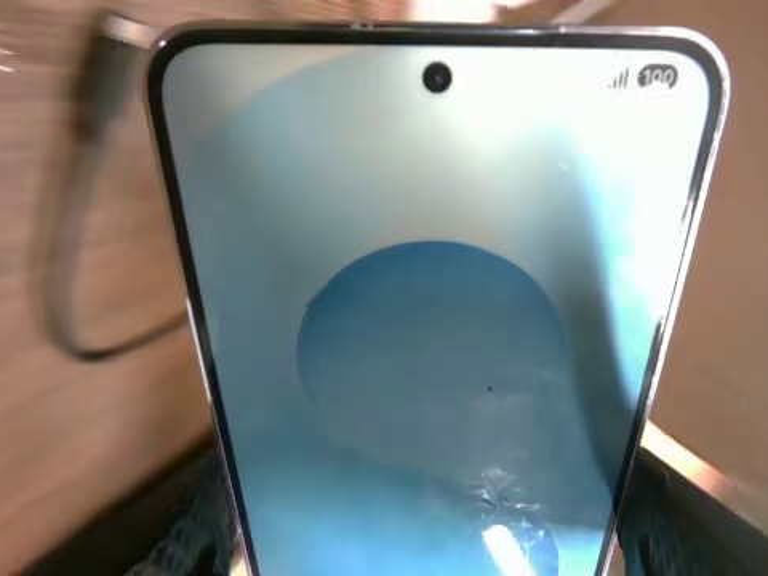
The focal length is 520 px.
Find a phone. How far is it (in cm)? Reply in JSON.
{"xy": [436, 178], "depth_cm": 6.6}
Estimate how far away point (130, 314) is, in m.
0.24
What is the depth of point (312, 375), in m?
0.08
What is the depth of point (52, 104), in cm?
14.5
